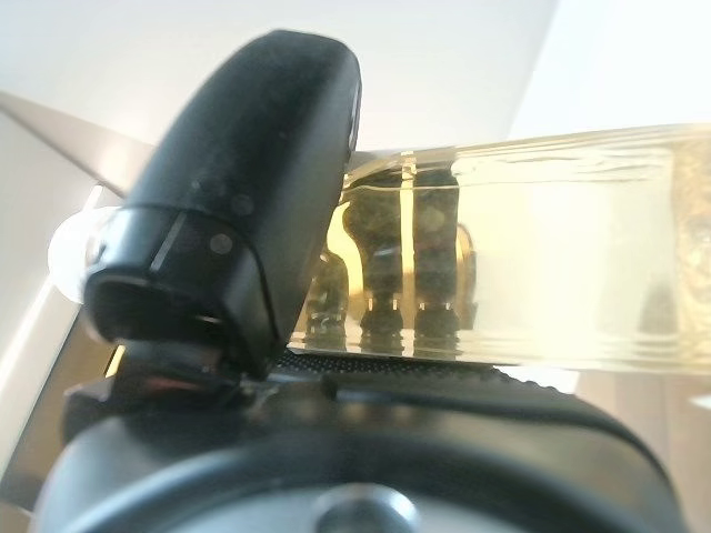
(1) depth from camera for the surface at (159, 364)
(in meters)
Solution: ~0.059 m
